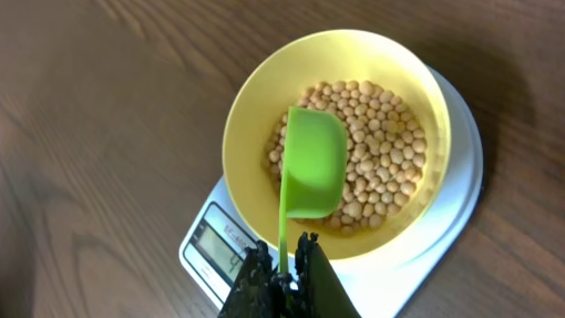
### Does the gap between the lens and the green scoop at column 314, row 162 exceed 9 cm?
Yes

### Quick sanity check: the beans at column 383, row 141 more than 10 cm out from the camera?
Yes

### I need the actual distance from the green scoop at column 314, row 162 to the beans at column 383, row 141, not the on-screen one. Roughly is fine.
10 cm

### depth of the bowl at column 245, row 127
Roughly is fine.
22 cm

